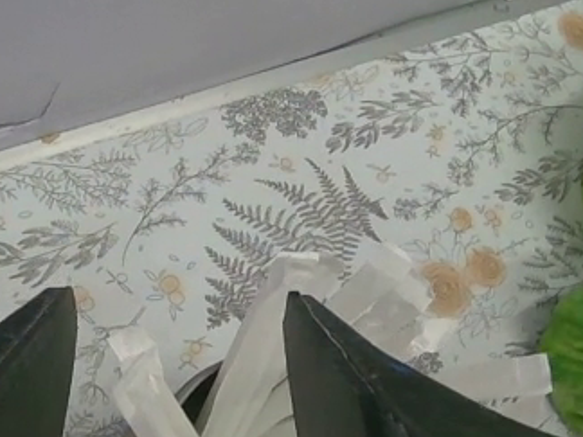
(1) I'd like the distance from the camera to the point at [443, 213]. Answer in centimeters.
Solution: ~53.5 cm
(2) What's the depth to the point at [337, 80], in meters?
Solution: ~0.547 m
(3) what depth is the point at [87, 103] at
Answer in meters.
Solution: ~0.461 m
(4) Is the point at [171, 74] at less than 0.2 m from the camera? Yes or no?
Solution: no
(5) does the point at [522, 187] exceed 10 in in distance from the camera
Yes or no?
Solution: yes
